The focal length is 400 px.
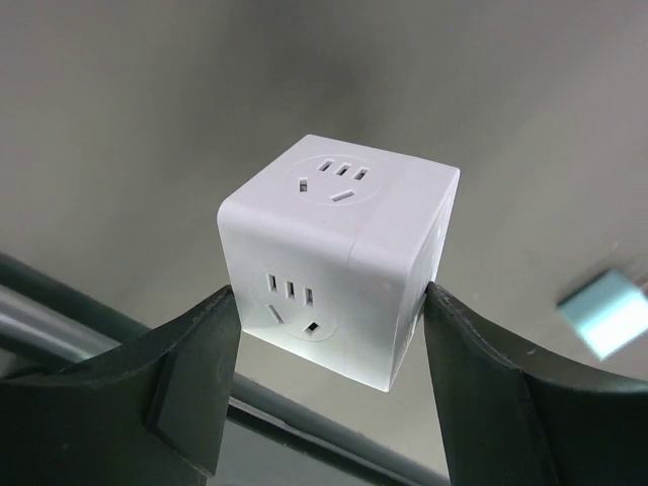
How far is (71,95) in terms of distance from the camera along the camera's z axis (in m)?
0.172

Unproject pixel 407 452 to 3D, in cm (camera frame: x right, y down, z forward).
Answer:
(6.6, 17.5, 32.9)

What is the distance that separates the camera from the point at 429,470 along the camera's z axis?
0.350 m

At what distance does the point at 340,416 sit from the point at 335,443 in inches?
1.59

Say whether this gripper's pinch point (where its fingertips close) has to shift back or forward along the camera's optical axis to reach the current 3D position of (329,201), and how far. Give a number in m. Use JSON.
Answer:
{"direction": "back", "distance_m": 0.034}

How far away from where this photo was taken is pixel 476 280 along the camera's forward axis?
0.817ft

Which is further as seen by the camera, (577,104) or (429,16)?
(577,104)

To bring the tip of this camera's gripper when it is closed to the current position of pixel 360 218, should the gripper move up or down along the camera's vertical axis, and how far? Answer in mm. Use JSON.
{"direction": "up", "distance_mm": 26}

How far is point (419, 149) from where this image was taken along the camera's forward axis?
203mm

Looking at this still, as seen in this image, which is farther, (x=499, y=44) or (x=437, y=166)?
(x=499, y=44)

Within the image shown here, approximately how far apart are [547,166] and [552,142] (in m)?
0.014

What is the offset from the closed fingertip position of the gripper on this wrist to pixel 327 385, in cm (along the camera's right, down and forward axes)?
(-0.2, 8.1, 12.9)

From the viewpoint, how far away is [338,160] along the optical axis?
0.134 metres

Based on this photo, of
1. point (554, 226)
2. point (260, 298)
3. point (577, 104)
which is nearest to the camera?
point (260, 298)

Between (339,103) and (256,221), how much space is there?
0.102 meters

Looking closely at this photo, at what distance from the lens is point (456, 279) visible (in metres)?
0.247

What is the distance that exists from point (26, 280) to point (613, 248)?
0.349 meters

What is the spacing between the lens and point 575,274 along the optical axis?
25.7cm

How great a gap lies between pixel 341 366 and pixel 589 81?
0.187 m

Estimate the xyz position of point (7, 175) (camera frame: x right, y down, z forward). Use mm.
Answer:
(-152, -32, 185)

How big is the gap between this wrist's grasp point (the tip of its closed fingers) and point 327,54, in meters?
0.107

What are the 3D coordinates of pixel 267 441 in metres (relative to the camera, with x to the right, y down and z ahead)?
(-0.046, 0.150, 0.297)

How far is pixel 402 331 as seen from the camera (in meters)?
0.119

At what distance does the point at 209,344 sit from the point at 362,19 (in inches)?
5.84

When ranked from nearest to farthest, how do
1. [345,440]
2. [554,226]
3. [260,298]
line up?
[260,298] → [554,226] → [345,440]

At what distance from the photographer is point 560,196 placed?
227 millimetres
